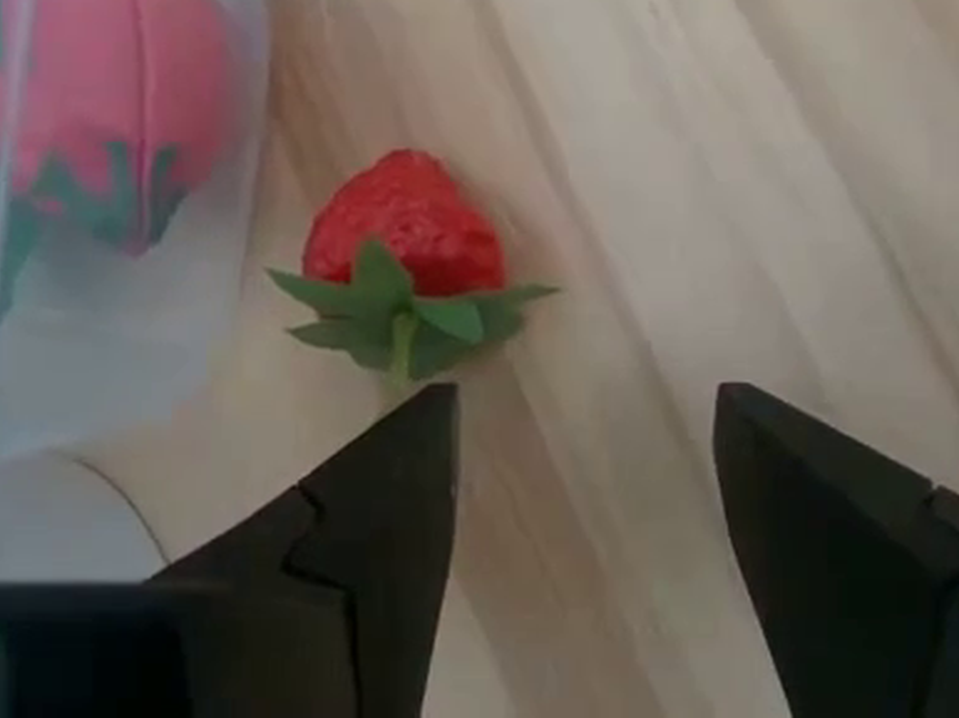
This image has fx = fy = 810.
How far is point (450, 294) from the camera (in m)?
0.130
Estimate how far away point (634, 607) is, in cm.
13.3
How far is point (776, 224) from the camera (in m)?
0.127
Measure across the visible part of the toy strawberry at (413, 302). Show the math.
True size ≈ 3.5 cm
Edges: (325, 204), (463, 357)
Size in pixels = √((463 - 325)² + (357 - 204)²) = 206 px
